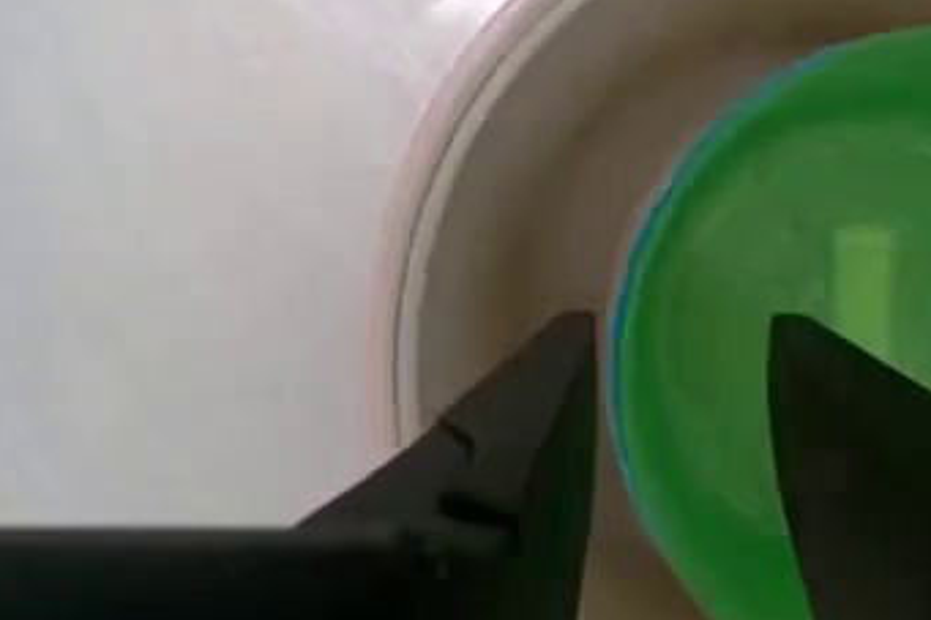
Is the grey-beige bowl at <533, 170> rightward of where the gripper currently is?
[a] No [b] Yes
a
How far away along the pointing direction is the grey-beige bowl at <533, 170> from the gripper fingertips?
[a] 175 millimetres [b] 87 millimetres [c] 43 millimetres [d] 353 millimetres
b
